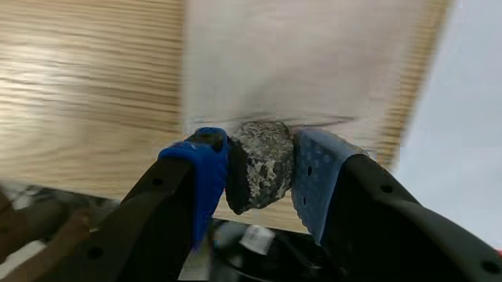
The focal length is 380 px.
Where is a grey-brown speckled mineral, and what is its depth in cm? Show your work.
Position in the image: (262, 145)
Edges: (229, 168), (292, 168)
Span in the image = 292 - 229 = 63 px
Physical span: about 2.4 cm
Depth = focal length * physical span / span in the image = 380 * 2.4 / 63 = 14.5 cm
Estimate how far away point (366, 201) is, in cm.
10.5
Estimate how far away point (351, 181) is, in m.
0.11
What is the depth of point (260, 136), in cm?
14.3
